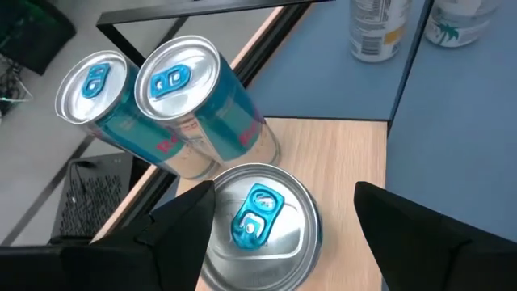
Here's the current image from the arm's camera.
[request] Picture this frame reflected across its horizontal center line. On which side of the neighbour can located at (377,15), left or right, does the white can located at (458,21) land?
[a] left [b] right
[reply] b
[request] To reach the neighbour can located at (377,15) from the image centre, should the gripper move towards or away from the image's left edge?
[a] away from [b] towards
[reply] a
